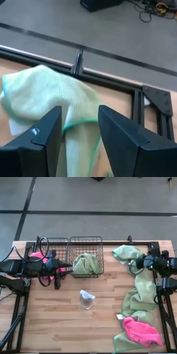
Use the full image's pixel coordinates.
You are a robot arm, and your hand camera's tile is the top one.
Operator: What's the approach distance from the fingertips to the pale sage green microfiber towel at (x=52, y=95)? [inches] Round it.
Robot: 5in
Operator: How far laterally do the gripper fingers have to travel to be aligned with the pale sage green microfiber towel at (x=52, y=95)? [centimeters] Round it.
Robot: left: 4cm
